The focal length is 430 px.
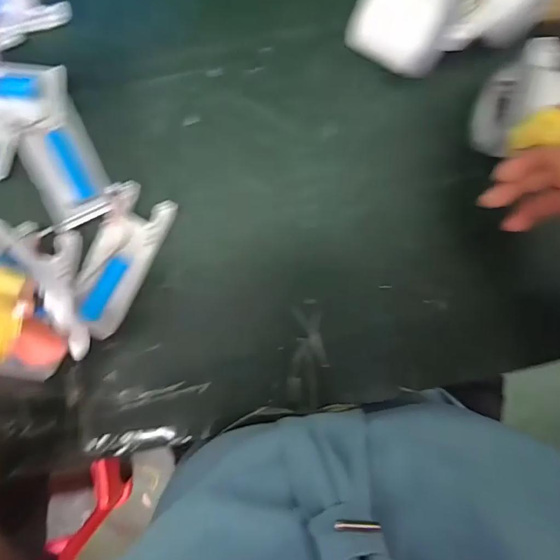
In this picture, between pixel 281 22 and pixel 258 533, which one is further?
pixel 281 22

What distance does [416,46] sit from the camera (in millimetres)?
271

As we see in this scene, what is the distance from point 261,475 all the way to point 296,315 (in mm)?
113

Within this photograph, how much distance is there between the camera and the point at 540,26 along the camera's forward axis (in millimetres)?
272

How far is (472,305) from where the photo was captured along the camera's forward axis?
1.091 feet

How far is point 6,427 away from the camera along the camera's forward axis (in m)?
0.330

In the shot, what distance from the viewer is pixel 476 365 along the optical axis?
1.084 ft

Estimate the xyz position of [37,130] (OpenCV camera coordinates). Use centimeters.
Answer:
(-16.8, -10.4, 30.1)

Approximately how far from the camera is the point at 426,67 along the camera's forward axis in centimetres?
28.0

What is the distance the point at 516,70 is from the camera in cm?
27.3

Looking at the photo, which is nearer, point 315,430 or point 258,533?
point 258,533

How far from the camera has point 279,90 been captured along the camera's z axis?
0.309 metres

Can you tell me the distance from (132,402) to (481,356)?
270 mm

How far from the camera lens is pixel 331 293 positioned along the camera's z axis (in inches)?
12.92

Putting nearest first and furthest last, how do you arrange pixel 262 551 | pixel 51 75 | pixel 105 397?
pixel 262 551
pixel 51 75
pixel 105 397

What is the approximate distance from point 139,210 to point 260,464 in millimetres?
195

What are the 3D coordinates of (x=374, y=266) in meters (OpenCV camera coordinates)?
(0.073, -0.011, 0.330)

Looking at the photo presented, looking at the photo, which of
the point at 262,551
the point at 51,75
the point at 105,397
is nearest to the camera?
the point at 262,551

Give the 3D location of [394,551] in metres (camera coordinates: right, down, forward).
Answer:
(0.063, 0.148, 0.237)

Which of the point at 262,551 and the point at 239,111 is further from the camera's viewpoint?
the point at 239,111

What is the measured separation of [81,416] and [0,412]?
2.31 inches

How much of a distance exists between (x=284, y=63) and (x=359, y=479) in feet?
0.927

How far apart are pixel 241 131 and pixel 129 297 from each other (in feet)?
0.483
